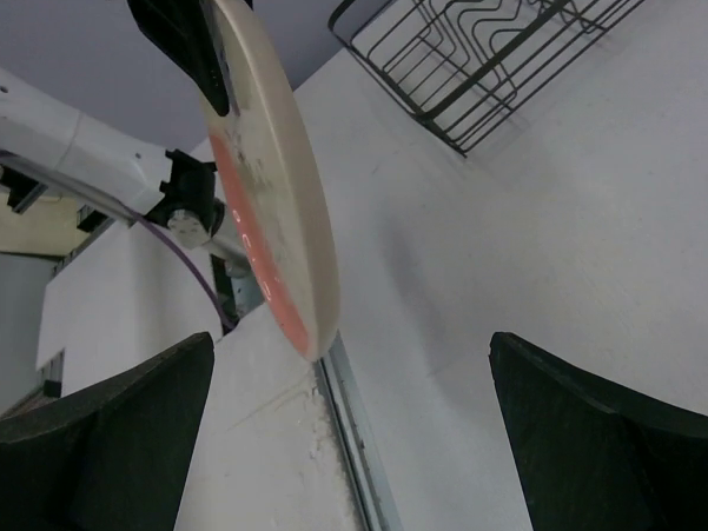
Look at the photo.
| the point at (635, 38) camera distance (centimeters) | 43.7 |
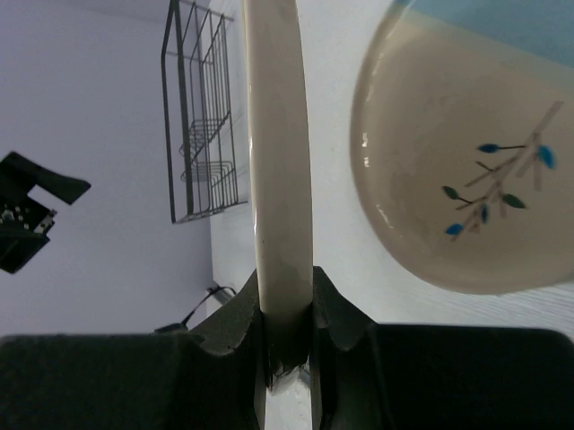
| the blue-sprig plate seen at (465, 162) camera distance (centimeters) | 22.1 |
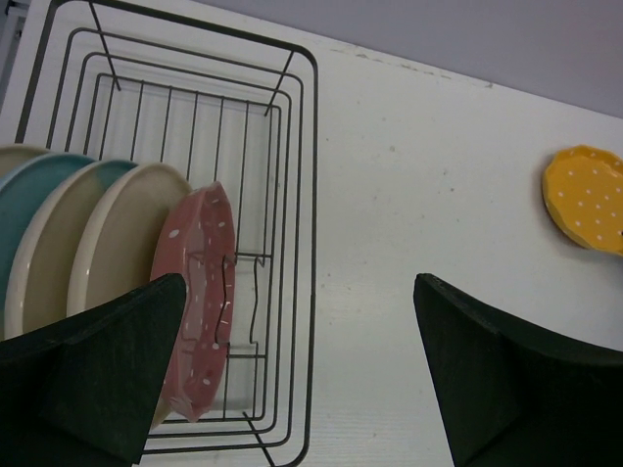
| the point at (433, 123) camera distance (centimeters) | 57.3 |
